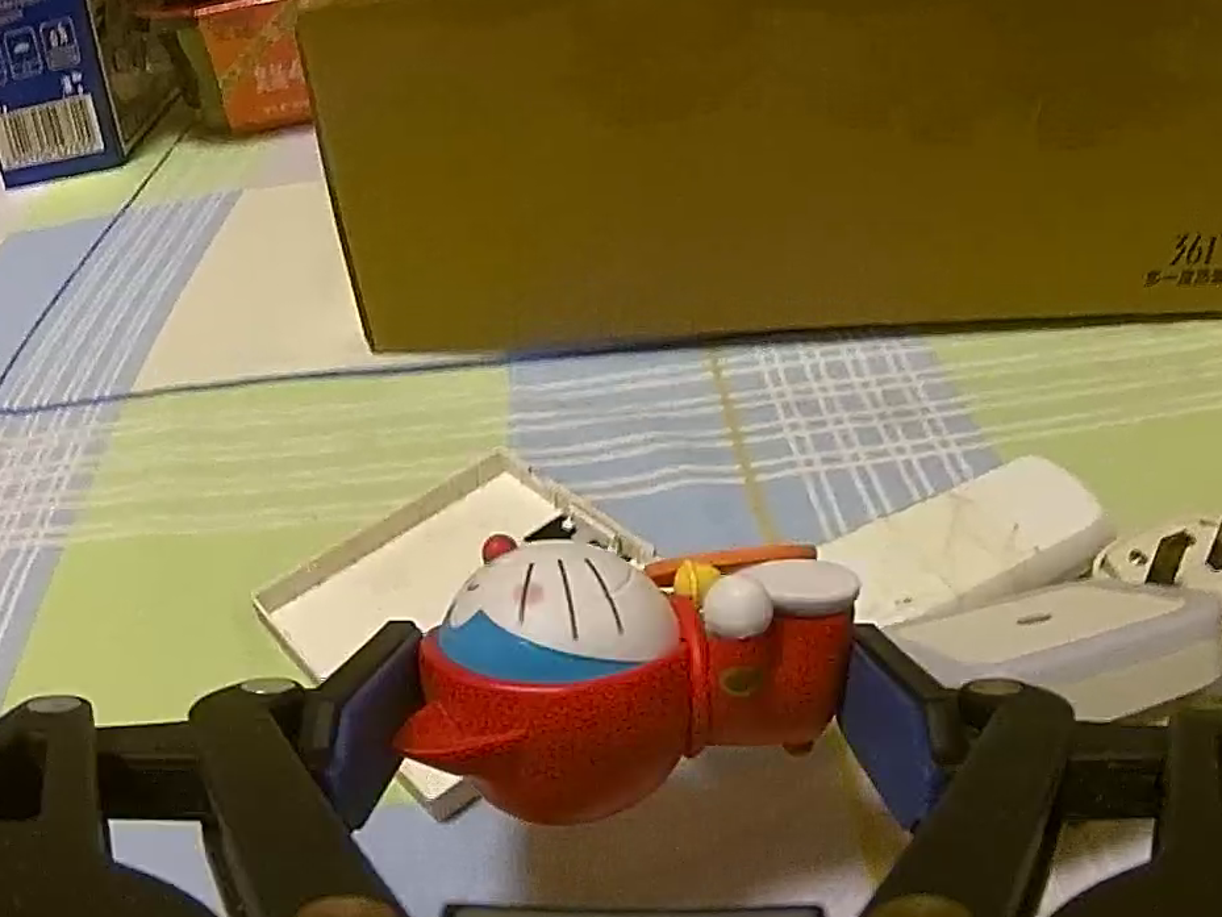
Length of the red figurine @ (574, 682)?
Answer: 6.0cm
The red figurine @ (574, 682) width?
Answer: 3.6cm
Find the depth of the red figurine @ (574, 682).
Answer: 12.7cm
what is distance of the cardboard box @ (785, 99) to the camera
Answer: 28.4cm
